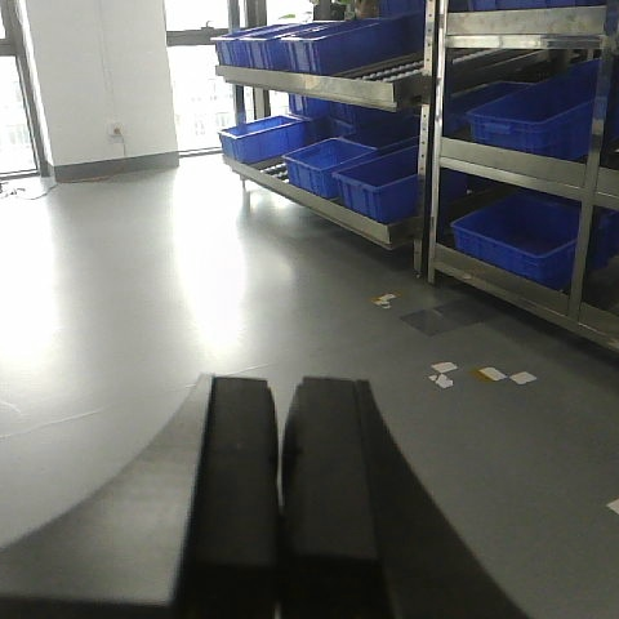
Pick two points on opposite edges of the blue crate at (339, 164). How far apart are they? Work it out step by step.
Physical span: about 45.1 cm
Endpoints: (290, 182), (375, 152)
Span in pixels = sqrt((375 - 290)^2 + (182 - 152)^2) = 90 px
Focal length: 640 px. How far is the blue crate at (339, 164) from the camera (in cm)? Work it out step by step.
Distance = focal length * physical span / span in pixels = 640 * 45.1 / 90 = 320.7 cm
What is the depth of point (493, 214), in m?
2.30
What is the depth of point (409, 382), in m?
1.86
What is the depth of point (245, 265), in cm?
281.9
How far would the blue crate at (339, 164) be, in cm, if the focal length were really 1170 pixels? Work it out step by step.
Distance = focal length * physical span / span in pixels = 1170 * 45.1 / 90 = 586.3 cm
